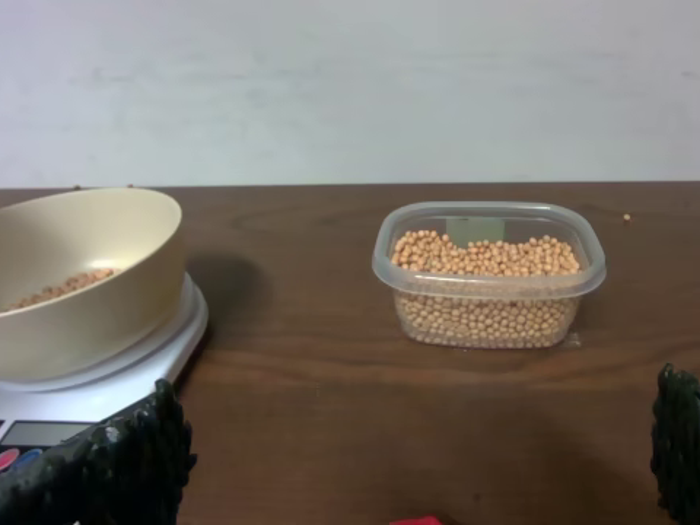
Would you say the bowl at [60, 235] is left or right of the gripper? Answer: left
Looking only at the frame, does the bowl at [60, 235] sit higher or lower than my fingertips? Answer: higher
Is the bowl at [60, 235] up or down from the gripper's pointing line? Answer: down
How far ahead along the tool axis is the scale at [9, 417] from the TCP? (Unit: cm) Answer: 14 cm
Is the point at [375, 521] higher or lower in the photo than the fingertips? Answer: lower
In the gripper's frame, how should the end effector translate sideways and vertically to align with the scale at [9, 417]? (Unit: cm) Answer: left: 24 cm, down: 13 cm
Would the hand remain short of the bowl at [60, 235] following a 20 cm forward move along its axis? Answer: yes
